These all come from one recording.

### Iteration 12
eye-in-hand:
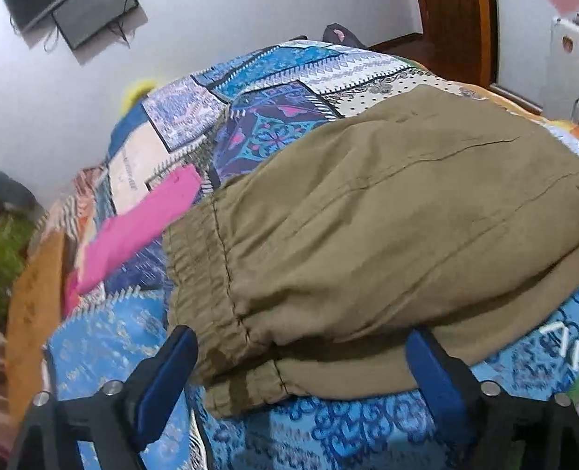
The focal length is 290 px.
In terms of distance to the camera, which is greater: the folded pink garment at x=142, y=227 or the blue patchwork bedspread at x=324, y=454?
The folded pink garment.

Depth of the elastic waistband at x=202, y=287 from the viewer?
156mm.


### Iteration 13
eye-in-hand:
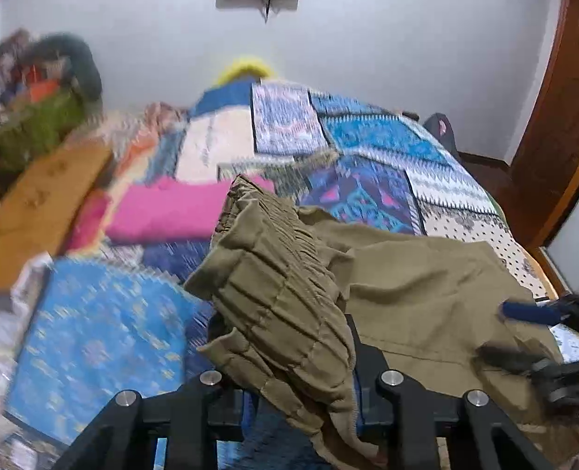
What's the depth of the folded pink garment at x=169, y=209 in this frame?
That's 395mm.

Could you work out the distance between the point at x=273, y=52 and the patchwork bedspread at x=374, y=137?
approx 1088mm

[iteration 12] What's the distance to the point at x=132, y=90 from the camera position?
1230mm.


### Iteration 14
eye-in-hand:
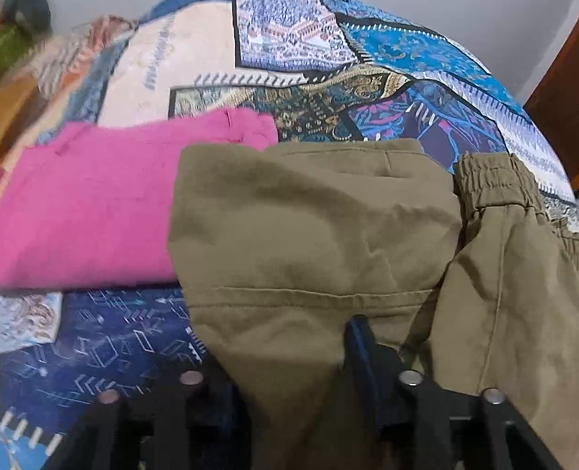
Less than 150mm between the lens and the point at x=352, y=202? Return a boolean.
true

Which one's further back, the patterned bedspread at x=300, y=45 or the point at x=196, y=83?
Looks like the patterned bedspread at x=300, y=45.

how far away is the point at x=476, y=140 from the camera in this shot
It's roughly 196mm from the lens.

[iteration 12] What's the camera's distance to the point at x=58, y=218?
Roughly 781mm from the viewpoint.

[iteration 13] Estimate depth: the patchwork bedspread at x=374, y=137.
Around 592mm.

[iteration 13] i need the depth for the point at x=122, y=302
Roughly 253mm from the viewpoint.

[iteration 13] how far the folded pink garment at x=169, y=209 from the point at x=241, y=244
It's about 358mm.

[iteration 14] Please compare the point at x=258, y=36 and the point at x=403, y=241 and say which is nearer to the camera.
Closer: the point at x=403, y=241

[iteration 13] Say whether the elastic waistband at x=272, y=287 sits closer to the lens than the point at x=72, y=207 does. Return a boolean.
true

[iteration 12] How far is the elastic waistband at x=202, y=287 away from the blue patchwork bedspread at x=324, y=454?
Around 109mm, point to point.

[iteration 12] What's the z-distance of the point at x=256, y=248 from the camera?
Approximately 154mm.

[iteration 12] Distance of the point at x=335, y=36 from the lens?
The depth is 1445mm.

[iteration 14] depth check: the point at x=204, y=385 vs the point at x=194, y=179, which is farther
The point at x=194, y=179 is the farther one.

